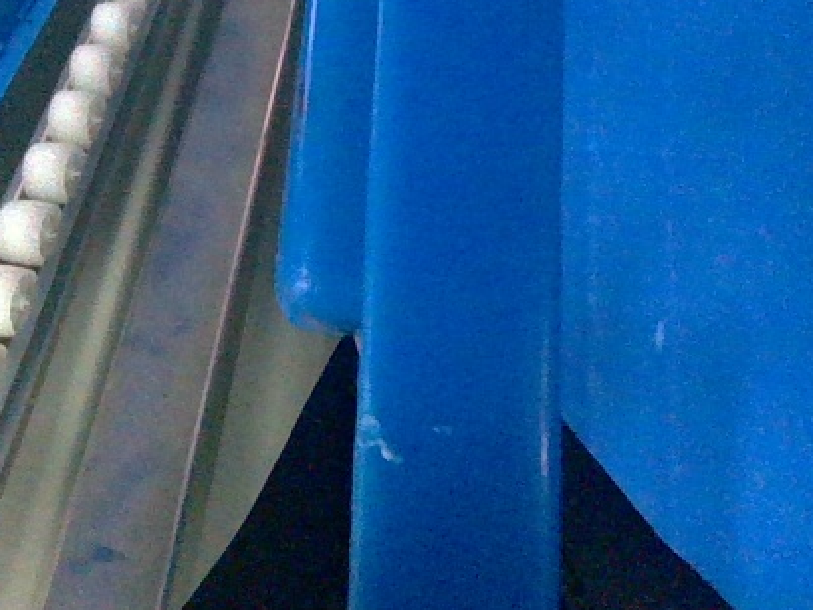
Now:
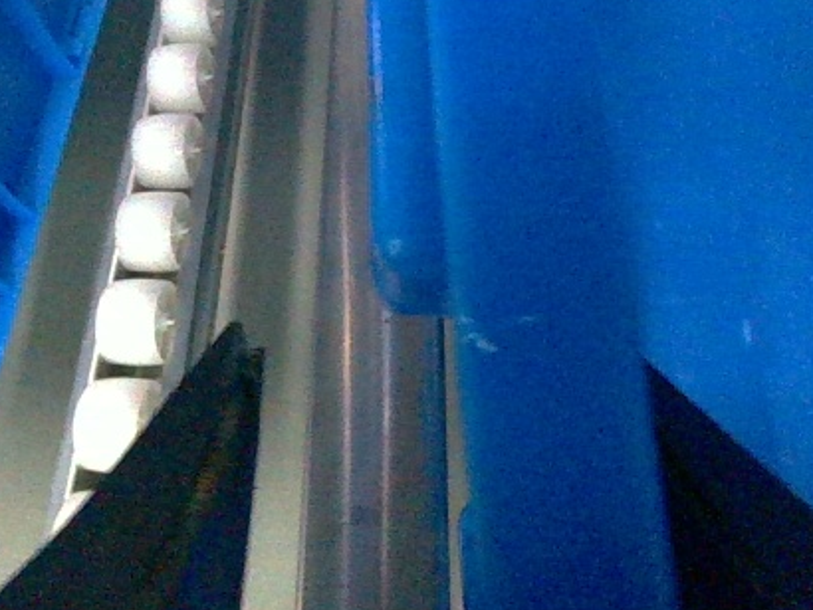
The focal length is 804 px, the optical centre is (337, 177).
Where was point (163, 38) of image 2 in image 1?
[46, 136]
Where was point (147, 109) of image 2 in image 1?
[18, 195]
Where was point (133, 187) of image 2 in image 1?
out of view
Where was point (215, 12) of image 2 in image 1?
[96, 119]
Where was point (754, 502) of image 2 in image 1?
on the gripper
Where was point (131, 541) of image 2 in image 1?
on the gripper
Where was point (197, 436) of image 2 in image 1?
on the gripper
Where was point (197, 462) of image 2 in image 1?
on the gripper
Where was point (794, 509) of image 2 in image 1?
on the gripper
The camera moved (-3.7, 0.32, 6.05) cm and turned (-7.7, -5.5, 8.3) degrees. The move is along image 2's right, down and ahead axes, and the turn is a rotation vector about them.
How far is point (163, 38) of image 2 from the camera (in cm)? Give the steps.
Same point in image 1: (46, 136)
Lens distortion: small
With the camera's turn undone = (46, 136) rotated by (7.7, 5.5, -8.3) degrees = (117, 66)
Parallax in x = 117 - 163 = -46 px
Pixels from centre = 117 - 337 = -220 px
Depth = (focal length · move right - pixels from centre · move ahead) / parallax = (804 · (-3.7) - (-220) · 6.05) / (-46) = (-2974.8 - (-1331)) / (-46) = -1643.8 / (-46) = 35.7 cm
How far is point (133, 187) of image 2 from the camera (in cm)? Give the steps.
Same point in image 1: out of view, so can't triangulate
Estimated depth ≈ 31.0 cm
